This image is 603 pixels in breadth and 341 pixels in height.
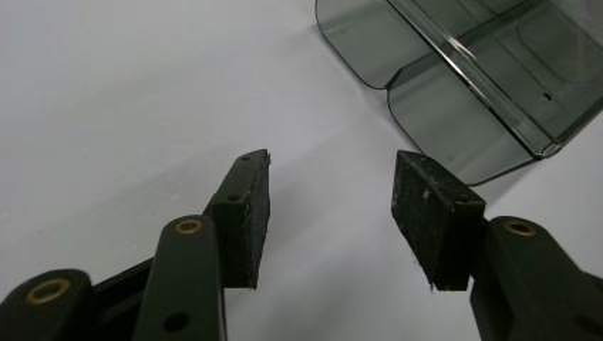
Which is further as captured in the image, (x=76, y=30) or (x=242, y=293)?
(x=76, y=30)

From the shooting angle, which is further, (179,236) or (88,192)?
(88,192)

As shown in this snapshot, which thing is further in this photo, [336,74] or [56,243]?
[336,74]

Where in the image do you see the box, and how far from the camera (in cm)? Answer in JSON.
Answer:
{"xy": [455, 121], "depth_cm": 12.6}

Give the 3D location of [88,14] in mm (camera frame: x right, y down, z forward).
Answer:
(-103, -76, 149)

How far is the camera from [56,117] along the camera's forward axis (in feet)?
0.420

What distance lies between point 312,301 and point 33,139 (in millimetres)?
129

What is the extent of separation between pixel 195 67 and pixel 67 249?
93 millimetres

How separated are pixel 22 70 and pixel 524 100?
25.4 centimetres

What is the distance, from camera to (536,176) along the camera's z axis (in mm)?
161

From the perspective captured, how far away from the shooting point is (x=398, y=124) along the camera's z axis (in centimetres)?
15.4

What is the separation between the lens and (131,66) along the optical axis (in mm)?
142

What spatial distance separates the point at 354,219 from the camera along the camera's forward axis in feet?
0.438

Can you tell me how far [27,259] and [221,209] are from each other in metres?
0.088

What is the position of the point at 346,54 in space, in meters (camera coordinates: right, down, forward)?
(0.024, -0.062, 0.165)

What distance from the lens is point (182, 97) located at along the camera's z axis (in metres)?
0.141

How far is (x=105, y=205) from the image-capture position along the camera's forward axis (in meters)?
0.119

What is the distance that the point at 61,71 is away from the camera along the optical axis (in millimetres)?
136
